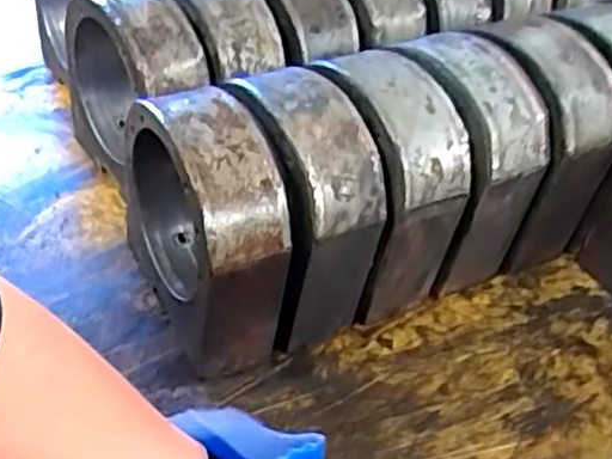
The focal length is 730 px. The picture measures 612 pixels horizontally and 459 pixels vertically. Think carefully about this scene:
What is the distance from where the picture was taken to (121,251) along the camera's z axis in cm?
84.9

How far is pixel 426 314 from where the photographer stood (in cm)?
85.3

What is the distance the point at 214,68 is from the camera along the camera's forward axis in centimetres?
82.8

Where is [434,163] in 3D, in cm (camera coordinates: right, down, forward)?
(11.6, -6.1, 72.9)

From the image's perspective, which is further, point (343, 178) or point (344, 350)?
point (344, 350)

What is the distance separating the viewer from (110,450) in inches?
12.15

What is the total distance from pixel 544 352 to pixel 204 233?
1.380ft

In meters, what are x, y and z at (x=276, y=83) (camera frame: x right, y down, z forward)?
(-0.033, -0.144, 0.745)

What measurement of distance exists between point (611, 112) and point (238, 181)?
0.42m

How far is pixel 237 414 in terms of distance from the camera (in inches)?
14.66

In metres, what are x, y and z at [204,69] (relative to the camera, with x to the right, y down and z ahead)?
(-0.115, -0.175, 0.815)

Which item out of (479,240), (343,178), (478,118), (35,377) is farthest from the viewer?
(479,240)

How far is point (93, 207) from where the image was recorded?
90.4 cm

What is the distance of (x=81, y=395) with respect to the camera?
0.30 m

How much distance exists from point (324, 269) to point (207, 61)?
280mm

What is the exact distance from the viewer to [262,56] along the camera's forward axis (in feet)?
2.73

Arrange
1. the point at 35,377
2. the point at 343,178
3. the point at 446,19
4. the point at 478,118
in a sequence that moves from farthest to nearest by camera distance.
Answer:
the point at 446,19 → the point at 478,118 → the point at 343,178 → the point at 35,377

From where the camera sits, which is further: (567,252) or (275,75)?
(567,252)

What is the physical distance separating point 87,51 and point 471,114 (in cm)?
45.1

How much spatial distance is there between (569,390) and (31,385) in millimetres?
652

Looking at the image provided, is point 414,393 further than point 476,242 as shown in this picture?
No

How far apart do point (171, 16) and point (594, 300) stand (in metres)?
0.58

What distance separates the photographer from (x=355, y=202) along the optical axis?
0.69 m
